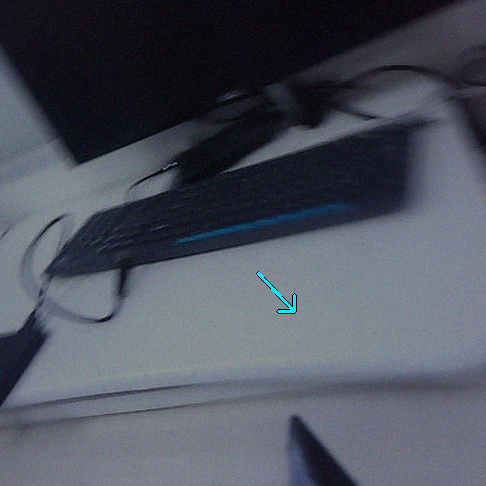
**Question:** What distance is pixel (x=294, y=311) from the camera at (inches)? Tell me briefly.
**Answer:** 15.6 inches, roughly.

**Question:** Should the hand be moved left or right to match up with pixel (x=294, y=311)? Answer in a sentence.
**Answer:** It's right for pixel (x=294, y=311).

